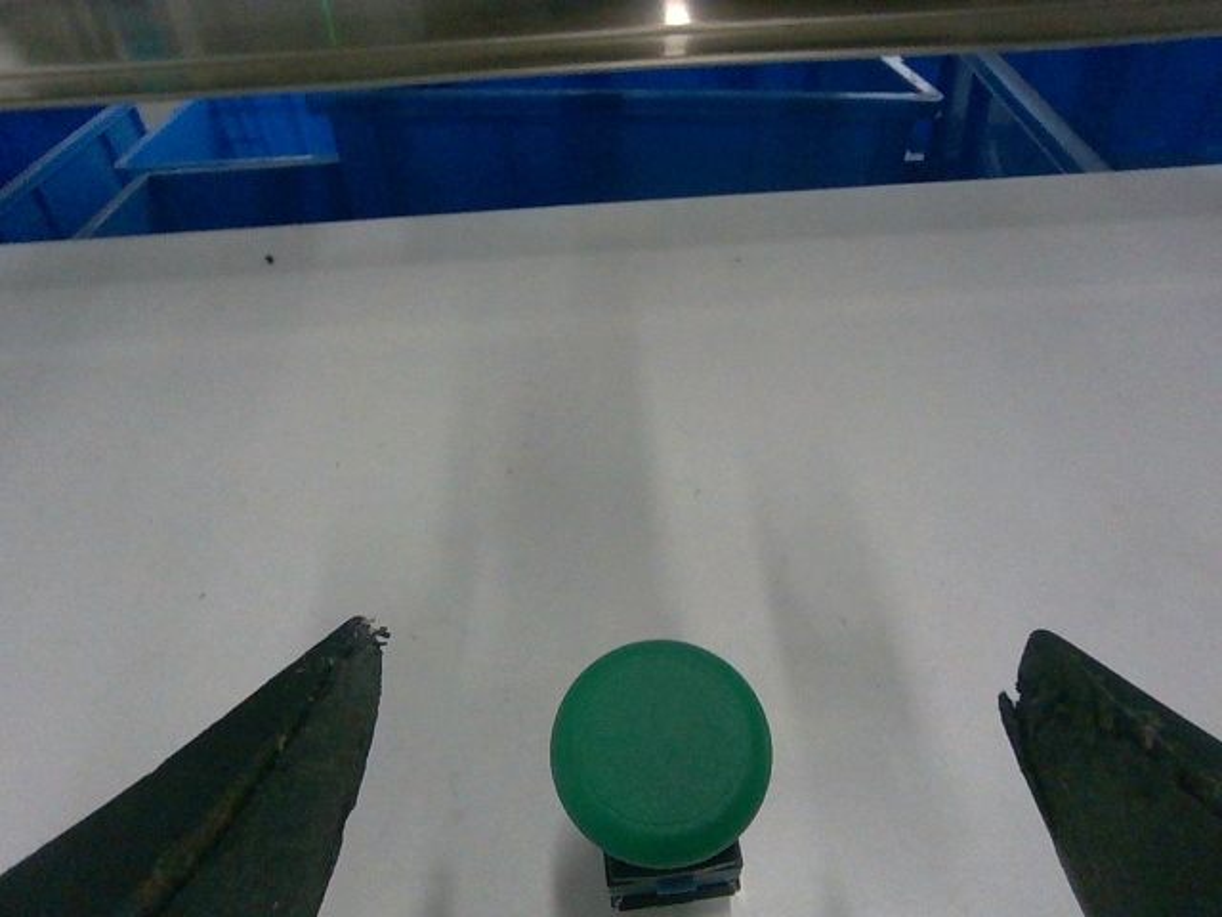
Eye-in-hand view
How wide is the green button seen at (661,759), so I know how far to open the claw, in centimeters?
3.7 cm
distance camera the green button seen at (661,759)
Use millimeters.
128 mm
